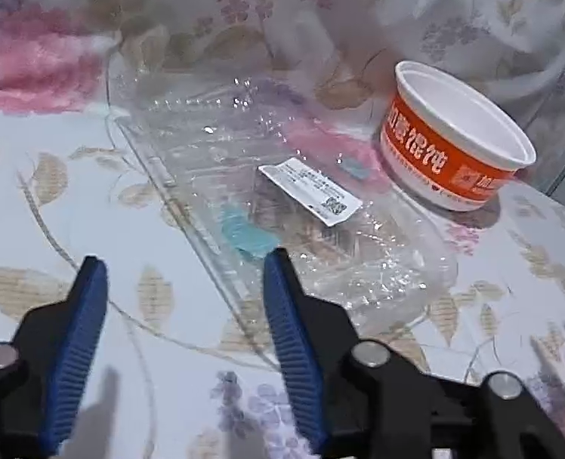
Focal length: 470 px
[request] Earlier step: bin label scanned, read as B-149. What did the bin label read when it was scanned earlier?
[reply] The bin label read B-149.
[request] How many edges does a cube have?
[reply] A cube has 12 edges.
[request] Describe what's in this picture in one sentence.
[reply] A two-fingered gripper is over a floral cloth with a clear plastic package bearing a white label and an orange and white tub lying on it.
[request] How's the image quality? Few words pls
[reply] Soft, a bit grainy, slightly dim.
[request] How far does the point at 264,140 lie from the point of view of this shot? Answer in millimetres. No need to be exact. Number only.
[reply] 358
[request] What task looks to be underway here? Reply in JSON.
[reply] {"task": "possibly picking up or clearing items from a cloth-covered surface", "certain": false}
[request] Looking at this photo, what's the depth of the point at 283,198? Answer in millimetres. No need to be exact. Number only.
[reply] 304
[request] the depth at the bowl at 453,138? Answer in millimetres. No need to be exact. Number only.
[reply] 323
